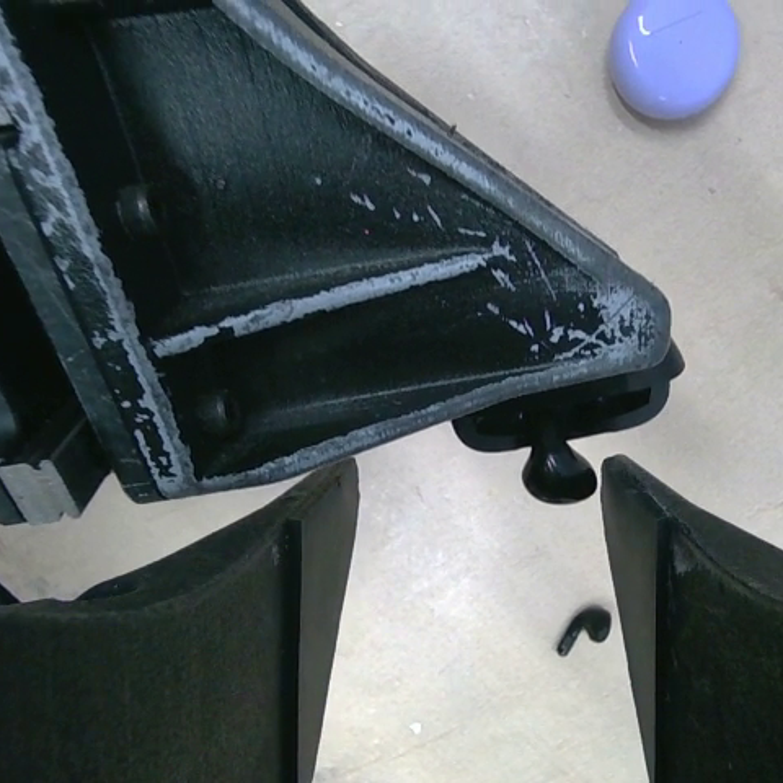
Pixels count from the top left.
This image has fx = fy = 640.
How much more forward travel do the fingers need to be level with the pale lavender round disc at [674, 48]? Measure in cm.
17.3 centimeters
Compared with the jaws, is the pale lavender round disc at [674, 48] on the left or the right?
Right
